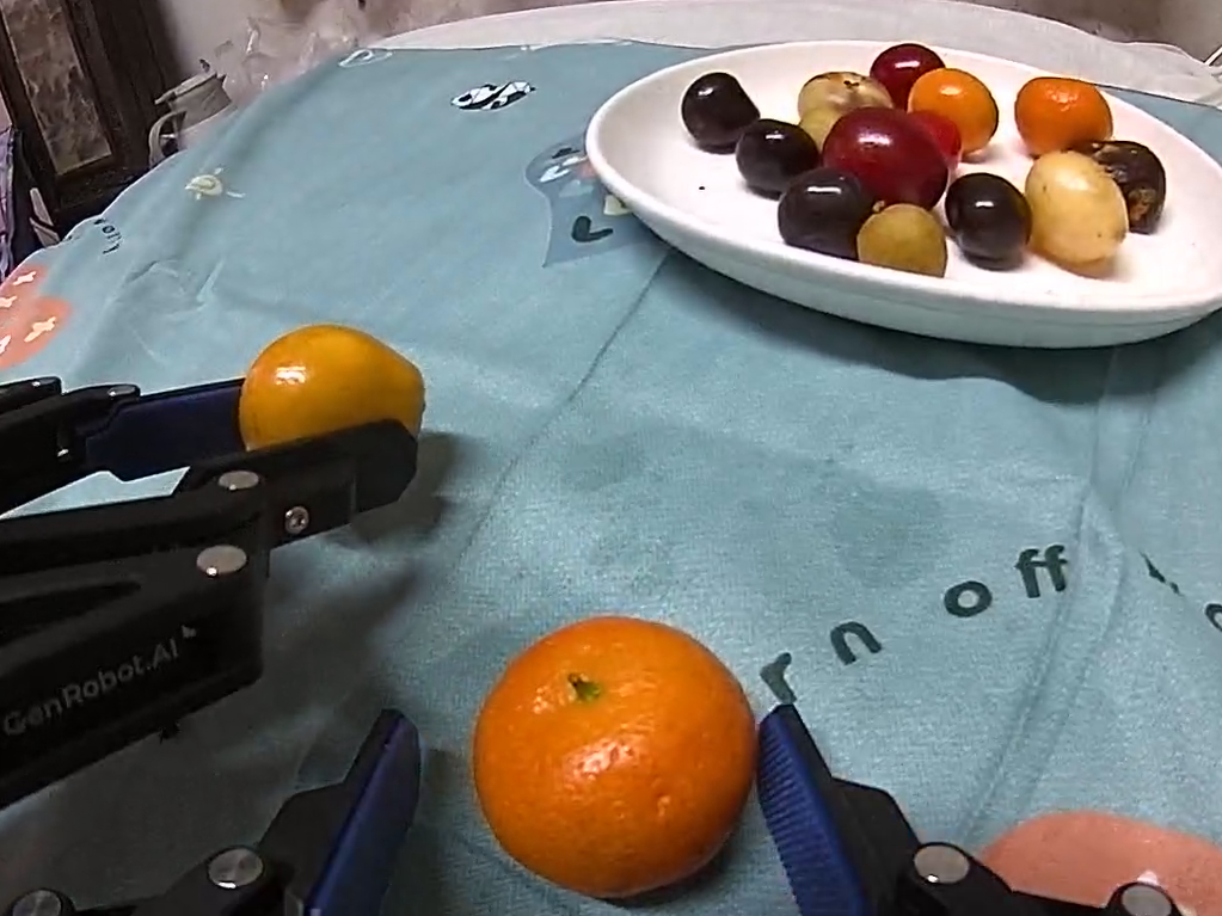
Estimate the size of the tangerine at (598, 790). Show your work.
True size: about 4.3 cm
Endpoints: (559, 887), (666, 624)
Size in the image = sqrt((666 - 559)^2 + (887 - 624)^2) = 284 px
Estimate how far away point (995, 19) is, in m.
0.394
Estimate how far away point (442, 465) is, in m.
0.185
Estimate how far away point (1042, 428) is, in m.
0.154
